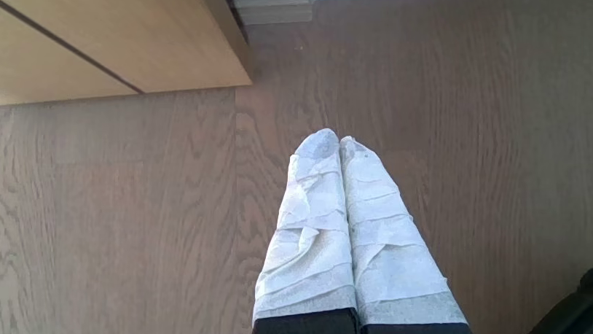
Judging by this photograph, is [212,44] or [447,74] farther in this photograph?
[447,74]

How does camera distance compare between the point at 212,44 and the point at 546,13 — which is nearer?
the point at 212,44

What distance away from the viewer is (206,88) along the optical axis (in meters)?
0.669

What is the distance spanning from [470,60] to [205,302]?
491mm

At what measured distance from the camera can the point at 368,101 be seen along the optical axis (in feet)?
2.169

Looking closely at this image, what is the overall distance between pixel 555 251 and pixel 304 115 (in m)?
0.379

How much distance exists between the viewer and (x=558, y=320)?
56.4cm

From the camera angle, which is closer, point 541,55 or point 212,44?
point 212,44

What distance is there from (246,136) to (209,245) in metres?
0.159

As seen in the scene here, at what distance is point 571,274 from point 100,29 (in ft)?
2.079

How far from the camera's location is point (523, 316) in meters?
0.620

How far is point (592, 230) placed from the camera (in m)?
0.626

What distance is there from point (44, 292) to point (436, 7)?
0.677m

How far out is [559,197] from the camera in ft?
2.077

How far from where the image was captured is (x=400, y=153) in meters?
0.651

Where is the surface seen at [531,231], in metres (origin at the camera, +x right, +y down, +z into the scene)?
(0.312, 0.086, 0.631)

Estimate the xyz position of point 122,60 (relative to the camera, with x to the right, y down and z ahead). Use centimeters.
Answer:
(-19.3, -11.8, 52.2)

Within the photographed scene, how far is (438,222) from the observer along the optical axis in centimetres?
63.9

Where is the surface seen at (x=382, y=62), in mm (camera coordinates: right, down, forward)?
(121, -146, 666)

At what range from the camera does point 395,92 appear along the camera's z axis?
26.01 inches

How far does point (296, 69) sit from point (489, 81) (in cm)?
26.7
